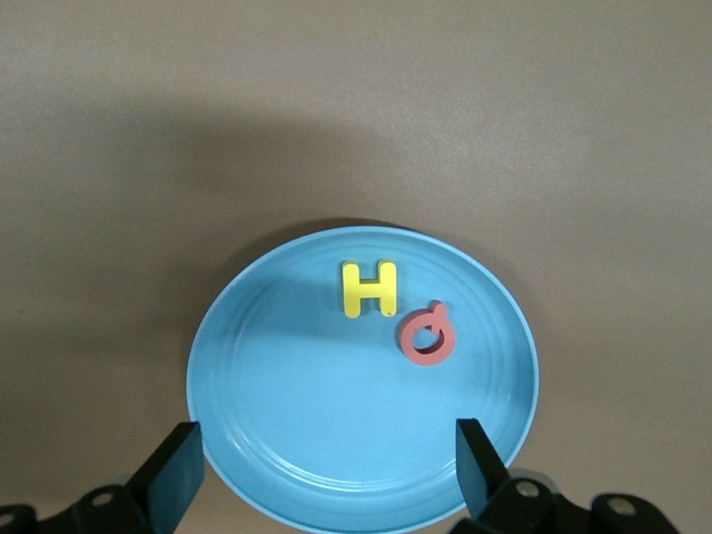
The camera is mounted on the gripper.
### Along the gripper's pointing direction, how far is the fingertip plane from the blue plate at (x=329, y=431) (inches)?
3.8 inches in the pointing direction.

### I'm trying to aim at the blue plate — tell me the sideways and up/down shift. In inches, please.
The move is 0.2 inches left and 2.1 inches down.

